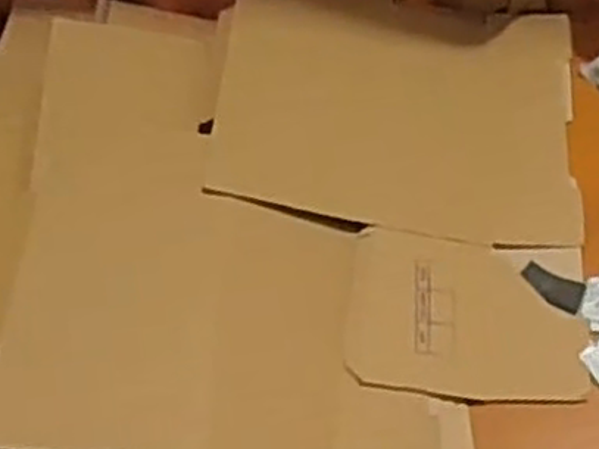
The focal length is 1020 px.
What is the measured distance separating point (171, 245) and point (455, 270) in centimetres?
21.9

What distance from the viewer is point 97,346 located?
2.410ft

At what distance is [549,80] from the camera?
920 mm

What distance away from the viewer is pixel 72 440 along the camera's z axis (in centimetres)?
68.9

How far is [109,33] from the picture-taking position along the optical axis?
0.902 m

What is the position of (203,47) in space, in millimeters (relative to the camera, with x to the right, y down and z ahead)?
(-80, -152, 901)

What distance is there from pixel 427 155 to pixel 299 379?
0.238 metres

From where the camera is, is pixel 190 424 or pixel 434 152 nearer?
pixel 190 424

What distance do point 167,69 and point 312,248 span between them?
0.673 ft

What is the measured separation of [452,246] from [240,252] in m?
0.169

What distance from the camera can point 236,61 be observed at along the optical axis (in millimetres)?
895

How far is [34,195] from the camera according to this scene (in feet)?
2.602

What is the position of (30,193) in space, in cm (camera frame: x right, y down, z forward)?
(-19.5, -2.3, 79.6)

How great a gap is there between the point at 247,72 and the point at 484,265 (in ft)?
0.863

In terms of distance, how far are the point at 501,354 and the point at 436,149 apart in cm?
19.7

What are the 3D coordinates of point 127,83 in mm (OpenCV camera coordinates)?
(-138, -116, 869)

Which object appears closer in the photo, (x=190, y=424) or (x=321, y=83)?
(x=190, y=424)

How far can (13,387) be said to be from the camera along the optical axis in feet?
2.315

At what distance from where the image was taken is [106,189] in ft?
2.632

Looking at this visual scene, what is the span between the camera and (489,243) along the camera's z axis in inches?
32.34
